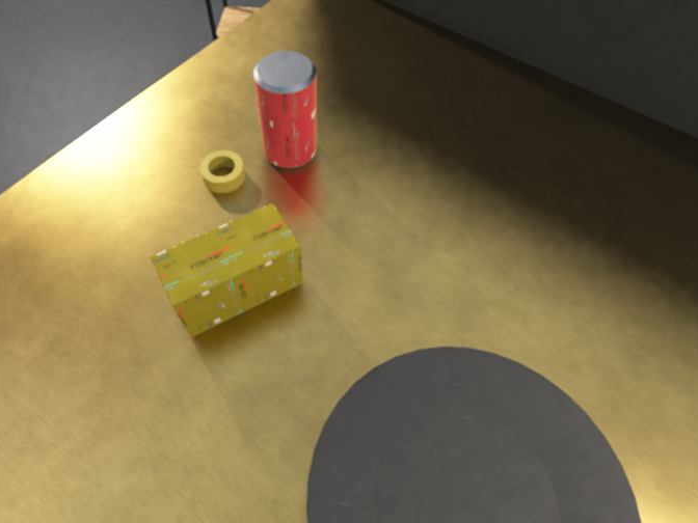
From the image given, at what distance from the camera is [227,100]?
657 millimetres

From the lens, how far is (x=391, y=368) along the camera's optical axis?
1.514ft

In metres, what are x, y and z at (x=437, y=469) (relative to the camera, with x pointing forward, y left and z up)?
(0.434, -0.076, -0.181)

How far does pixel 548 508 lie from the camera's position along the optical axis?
0.425 meters

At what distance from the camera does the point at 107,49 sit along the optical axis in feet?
6.255

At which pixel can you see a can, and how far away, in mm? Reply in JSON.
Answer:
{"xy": [287, 107], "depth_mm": 515}

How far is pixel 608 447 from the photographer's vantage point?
43.7 centimetres

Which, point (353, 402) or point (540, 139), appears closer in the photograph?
point (353, 402)

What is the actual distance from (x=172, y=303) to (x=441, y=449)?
270 mm

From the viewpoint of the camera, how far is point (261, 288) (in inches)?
18.97

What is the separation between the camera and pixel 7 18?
1.979 m

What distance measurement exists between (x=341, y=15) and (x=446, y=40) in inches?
6.54

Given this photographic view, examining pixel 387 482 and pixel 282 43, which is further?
pixel 282 43

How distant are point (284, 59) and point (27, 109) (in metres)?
1.669

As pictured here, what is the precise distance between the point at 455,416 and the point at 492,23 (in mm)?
549

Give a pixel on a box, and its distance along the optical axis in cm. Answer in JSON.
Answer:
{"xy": [230, 269], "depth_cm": 44.1}

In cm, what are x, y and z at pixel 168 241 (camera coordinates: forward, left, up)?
(53.9, 20.3, 2.3)

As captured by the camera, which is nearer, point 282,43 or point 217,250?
point 217,250

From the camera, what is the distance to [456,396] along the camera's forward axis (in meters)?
0.464
